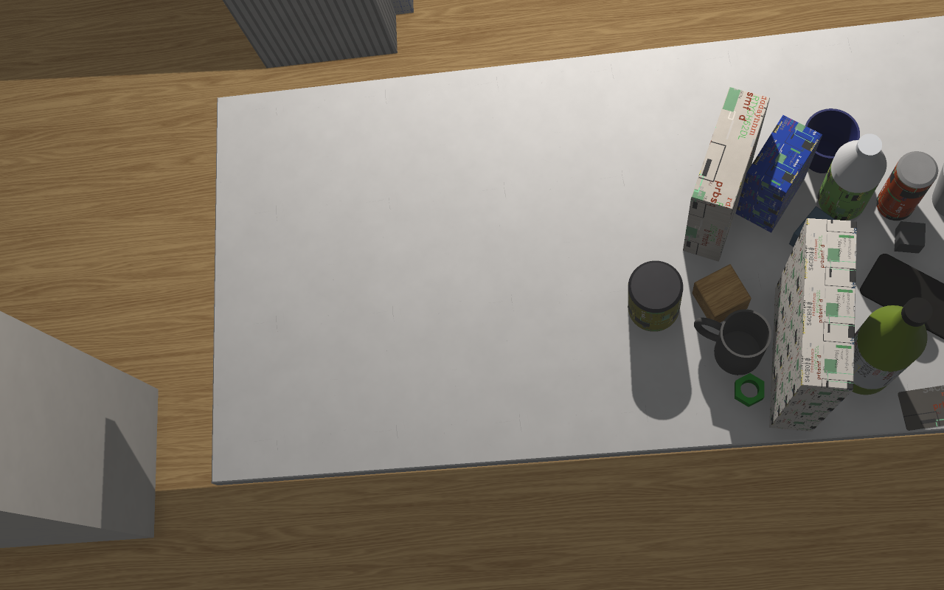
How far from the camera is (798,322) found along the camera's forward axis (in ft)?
4.306

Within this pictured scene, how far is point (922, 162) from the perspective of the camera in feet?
4.814

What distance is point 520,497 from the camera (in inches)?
97.71

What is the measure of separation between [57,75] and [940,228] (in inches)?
90.86

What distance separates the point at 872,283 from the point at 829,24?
1.353 meters

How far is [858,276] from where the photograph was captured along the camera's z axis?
1571 mm

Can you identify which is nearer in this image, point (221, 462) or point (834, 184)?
point (834, 184)

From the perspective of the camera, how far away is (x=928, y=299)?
154.1cm

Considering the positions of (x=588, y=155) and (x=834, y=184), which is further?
(x=588, y=155)

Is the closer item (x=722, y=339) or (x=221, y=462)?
(x=722, y=339)

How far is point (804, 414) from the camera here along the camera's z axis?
140.9 cm

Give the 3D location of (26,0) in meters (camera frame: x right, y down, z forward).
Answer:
(-1.228, -0.811, 3.040)

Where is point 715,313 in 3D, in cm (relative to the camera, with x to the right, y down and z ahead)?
(33.6, 2.5, 152.6)

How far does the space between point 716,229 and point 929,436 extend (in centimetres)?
120.0

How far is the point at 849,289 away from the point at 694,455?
123.8 centimetres

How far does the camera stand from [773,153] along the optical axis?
1.474 metres

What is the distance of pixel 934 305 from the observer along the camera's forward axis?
1537mm
